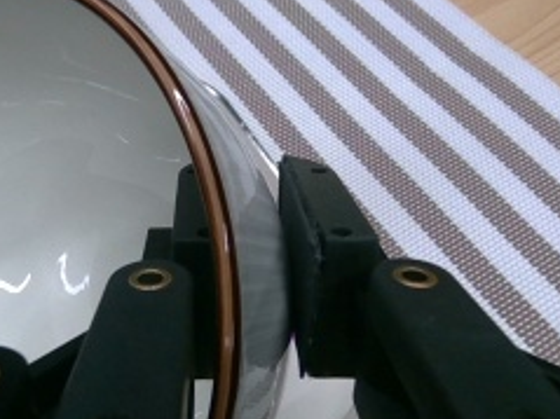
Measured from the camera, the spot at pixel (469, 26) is 24.8 cm away.
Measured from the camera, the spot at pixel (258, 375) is 8.1 cm away.
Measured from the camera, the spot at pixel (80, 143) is 15.6 cm away.
